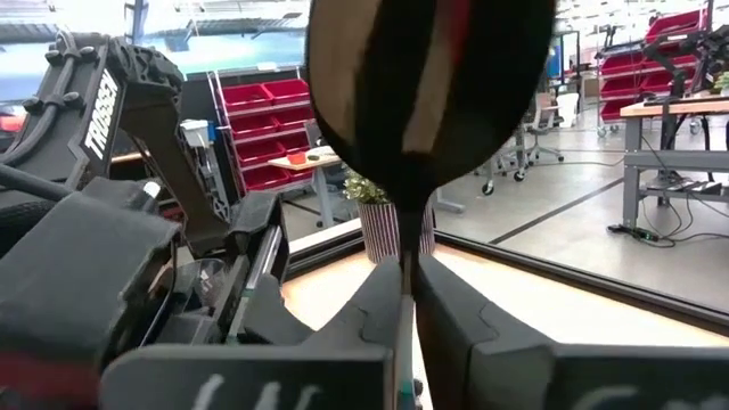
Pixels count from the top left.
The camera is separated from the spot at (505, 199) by 129.3 inches.
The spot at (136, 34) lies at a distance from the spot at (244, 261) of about 187.3 inches.
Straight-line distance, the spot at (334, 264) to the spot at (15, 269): 23.1 inches.
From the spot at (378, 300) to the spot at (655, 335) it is 17.5 inches.
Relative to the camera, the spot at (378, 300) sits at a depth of 2.9 inches.
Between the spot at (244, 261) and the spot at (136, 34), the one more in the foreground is the spot at (244, 261).
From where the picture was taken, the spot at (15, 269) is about 3.6 inches away.
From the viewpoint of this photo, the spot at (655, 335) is 15.0 inches away.
